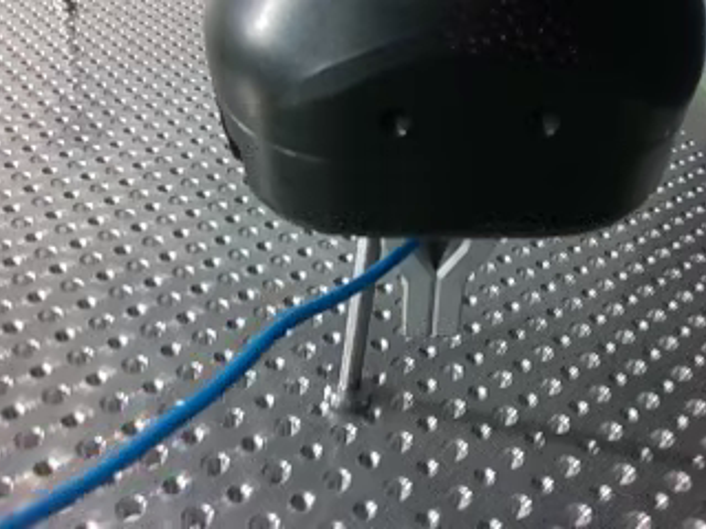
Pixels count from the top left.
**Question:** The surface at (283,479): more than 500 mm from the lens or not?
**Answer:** no

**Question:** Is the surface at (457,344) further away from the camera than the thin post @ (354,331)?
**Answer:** yes

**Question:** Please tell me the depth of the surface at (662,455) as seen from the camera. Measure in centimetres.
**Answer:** 24.2 cm

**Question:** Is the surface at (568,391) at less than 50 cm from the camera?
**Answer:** yes

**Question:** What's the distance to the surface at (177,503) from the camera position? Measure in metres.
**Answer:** 0.206 m

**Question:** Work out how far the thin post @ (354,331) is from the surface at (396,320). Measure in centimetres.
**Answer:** 6.4 cm

